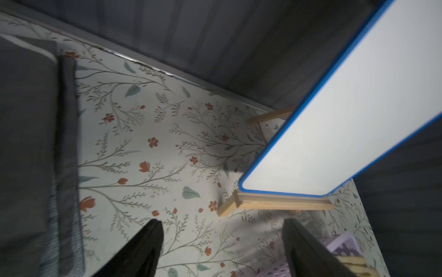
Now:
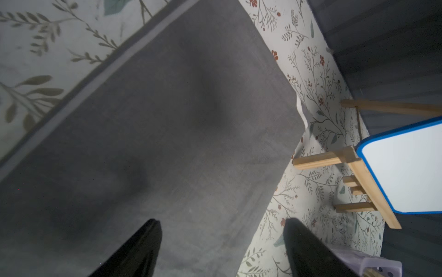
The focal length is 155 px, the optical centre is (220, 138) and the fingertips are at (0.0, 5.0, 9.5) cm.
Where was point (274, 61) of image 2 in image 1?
[155, 147]
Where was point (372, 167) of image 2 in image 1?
[266, 189]
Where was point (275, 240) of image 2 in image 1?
out of view
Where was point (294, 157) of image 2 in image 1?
[217, 206]
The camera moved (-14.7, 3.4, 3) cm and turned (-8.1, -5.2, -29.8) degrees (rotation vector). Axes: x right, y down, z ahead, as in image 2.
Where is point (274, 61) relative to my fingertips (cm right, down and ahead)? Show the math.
In image 1: (155, 147)
Lens distortion: small
Corrected for the turn = (155, 147) rotated by (8.1, 5.2, 29.8) degrees = (179, 97)
Disparity in x = 179 - 274 = -95 px
Pixels from centre = 179 - 220 = -41 px
Depth = (focal length * move right - pixels from centre * move ahead) / disparity = (155 * (-14.7) - (-41) * 3) / (-95) = (-2278.5 - (-123)) / (-95) = -2155.5 / (-95) = 22.7 cm
Right of the camera: about 8.0 cm
Down from the camera: about -10.5 cm
From the fingertips = (right, down, depth) - fingertips = (8.0, -10.5, 22.7) - (0.0, 5.0, 9.5) = (8.0, -15.5, 13.2) cm
Would the fingertips close on that exact spot? no
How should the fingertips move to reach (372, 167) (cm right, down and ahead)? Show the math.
In image 1: (266, 189)
Lens distortion: small
Corrected for the turn = (266, 189) rotated by (8.1, 5.2, 29.8) degrees = (253, 186)
Disparity in x = 253 - 372 = -119 px
Pixels from centre = 253 - 220 = 33 px
Depth = (focal length * move right - pixels from centre * move ahead) / disparity = (155 * (-14.7) - 33 * 3) / (-119) = (-2278.5 - 99) / (-119) = -2377.5 / (-119) = 20.0 cm
Right of the camera: about 19.8 cm
Down from the camera: about 3.5 cm
From the fingertips = (right, down, depth) - fingertips = (19.8, 3.5, 20.0) - (0.0, 5.0, 9.5) = (19.8, -1.5, 10.5) cm
Would the fingertips close on that exact spot? no
